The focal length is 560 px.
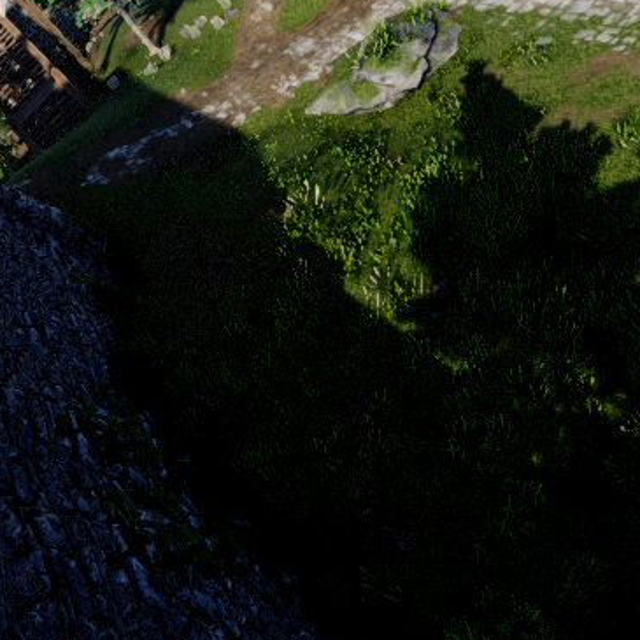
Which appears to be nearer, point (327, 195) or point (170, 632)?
point (170, 632)

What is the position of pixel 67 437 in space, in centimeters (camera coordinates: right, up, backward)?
(-357, -165, -743)

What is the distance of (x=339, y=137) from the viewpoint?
15809 mm

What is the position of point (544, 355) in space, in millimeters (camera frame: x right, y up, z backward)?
(3477, -578, -9473)

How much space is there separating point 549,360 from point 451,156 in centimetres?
558

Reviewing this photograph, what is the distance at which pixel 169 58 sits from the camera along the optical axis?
78.0 ft

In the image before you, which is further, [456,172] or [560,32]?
[560,32]

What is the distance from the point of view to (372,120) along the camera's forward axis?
15.7m

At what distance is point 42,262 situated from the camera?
1220 centimetres

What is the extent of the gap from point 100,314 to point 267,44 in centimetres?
1367

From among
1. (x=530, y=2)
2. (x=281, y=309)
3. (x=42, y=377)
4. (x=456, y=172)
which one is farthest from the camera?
(x=530, y=2)

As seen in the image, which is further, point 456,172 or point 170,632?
point 456,172

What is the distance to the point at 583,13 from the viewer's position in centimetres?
1410

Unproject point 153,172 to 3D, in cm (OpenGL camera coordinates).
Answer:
(-550, 477, -1784)

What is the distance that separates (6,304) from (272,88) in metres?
12.8

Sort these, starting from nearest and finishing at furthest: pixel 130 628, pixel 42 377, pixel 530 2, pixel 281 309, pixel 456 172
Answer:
pixel 130 628
pixel 42 377
pixel 281 309
pixel 456 172
pixel 530 2

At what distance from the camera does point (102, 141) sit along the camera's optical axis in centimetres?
2003

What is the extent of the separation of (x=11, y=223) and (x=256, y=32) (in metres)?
13.2

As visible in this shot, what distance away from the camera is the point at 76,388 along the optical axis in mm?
8718

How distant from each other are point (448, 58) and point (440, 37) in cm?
70

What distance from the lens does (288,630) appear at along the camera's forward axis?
7246 millimetres

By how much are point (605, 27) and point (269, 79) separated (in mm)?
10118

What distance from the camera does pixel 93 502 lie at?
6.66 m
